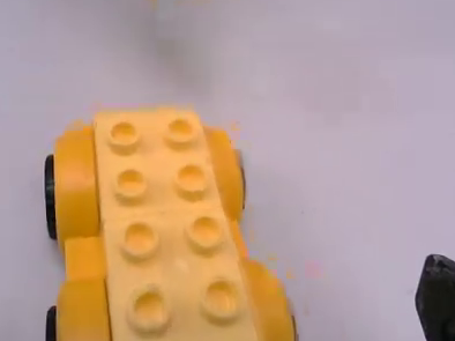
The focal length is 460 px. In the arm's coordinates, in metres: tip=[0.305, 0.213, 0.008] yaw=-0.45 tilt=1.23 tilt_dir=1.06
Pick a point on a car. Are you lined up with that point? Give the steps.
Car: at (159, 241)
Going straight down, the gripper lands at: (192, 298)
Gap right in the image ~ -0.008 m
Gap up in the image ~ 0.013 m
Image right, in the arm's axes = (cos(yaw), sin(yaw)) = (cos(-0.45), sin(-0.45)) = (0.900, -0.435)
Image up, in the arm's axes = (-sin(yaw), cos(yaw)) = (0.435, 0.900)
Move = gap right * image right + gap up * image up = -0.008 * (0.900, -0.435) + 0.013 * (0.435, 0.900) = (-0.002, 0.015) m
Target = tip + move = (0.305, 0.213) + (-0.002, 0.015) = (0.303, 0.228) m
Length of the move = sqrt((-0.002)**2 + 0.015**2) = 0.015 m
Lined up (within 0.02 m)? 0.015 < 0.02, so yes
